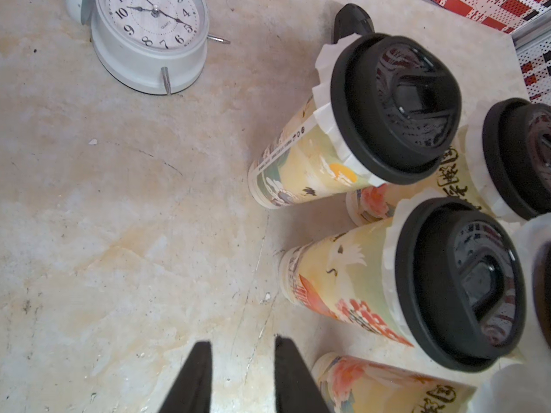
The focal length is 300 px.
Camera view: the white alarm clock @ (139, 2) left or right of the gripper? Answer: left
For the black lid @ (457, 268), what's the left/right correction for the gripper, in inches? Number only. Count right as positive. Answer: 4.1
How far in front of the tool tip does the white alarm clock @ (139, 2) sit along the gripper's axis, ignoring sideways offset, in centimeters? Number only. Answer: 26.2
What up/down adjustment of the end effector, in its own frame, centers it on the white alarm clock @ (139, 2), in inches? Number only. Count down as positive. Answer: -4.3
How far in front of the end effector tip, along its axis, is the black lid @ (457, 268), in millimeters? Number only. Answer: 49
